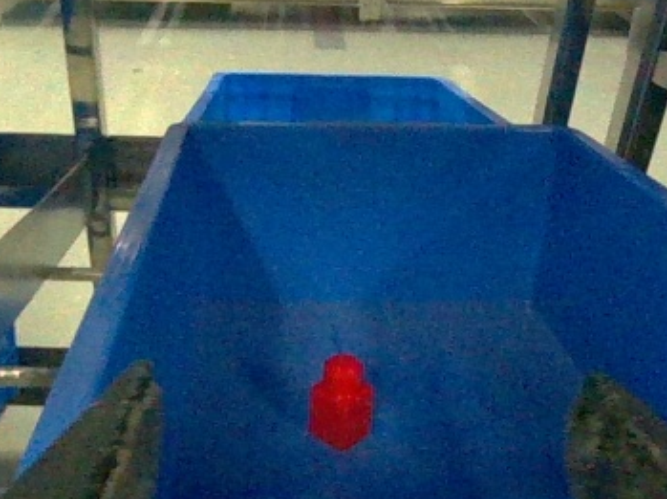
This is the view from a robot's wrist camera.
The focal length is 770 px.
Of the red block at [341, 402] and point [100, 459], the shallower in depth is point [100, 459].
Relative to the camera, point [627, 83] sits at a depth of 101 centimeters.
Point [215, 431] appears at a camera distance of 53 centimeters.
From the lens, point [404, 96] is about 106 centimeters away.
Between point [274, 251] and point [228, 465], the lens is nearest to point [228, 465].
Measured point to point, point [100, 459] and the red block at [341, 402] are 43 centimeters apart.
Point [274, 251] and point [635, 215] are 30 centimeters apart.
